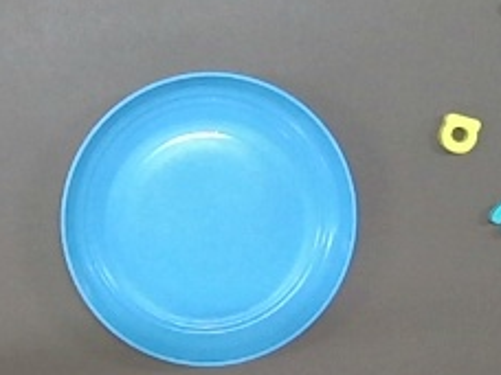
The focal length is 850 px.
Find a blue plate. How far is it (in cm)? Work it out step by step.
Position in the image: (209, 209)
Edge pixels: (62, 219), (354, 219)
Apparent size = 354 − 62 = 292 px
Real size ≈ 19.6 cm
Depth = focal length × real size ÷ apparent size = 850 × 19.6 ÷ 292 = 57.1 cm
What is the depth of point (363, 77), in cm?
57.9
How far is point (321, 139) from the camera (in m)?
0.56
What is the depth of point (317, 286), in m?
0.58
